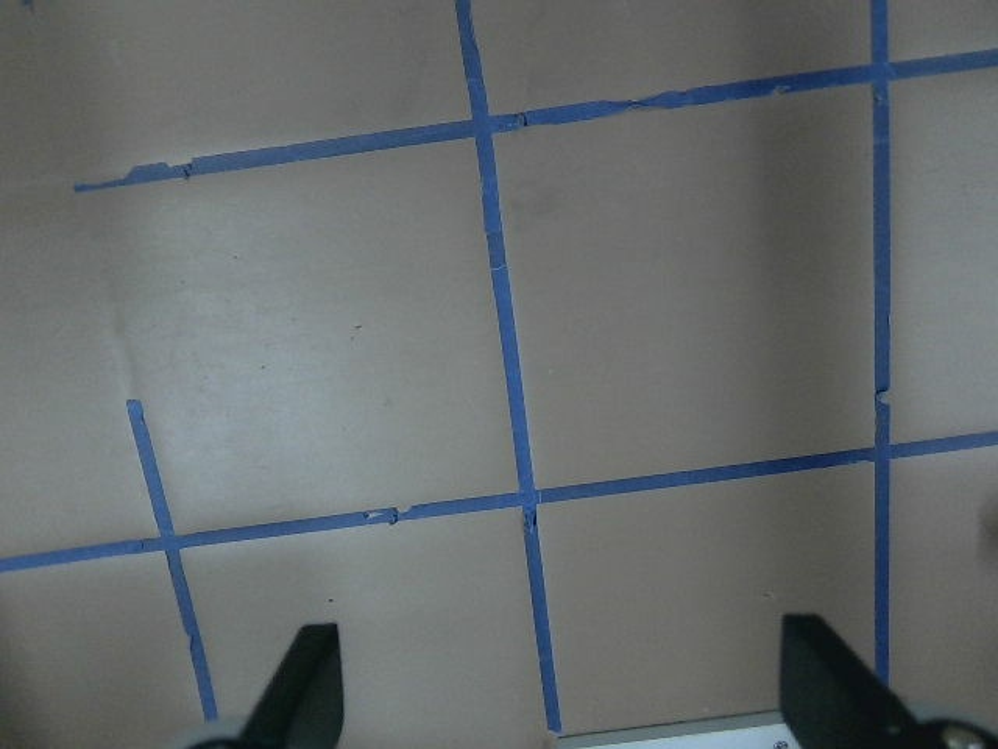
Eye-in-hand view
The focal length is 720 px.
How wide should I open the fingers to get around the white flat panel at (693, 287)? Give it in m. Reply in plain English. My estimate is 0.226 m.
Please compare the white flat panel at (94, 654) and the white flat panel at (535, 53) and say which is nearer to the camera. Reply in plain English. Going with the white flat panel at (535, 53).
